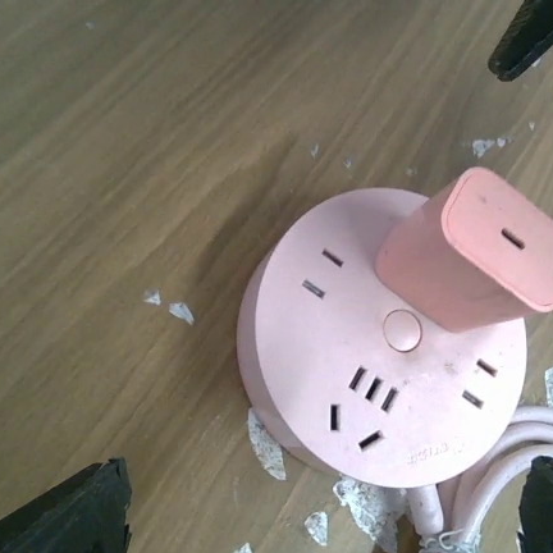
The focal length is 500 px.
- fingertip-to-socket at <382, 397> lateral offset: Right: 1.9 centimeters
